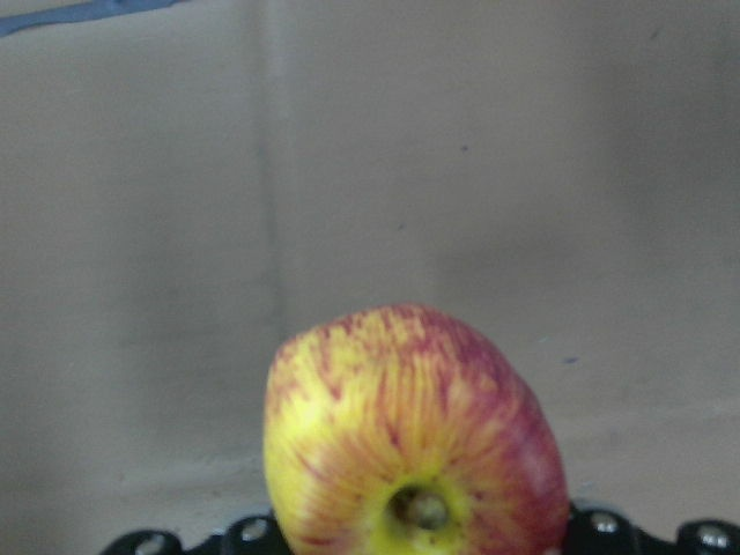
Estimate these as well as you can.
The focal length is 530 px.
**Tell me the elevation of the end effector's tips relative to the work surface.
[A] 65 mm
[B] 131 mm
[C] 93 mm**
C

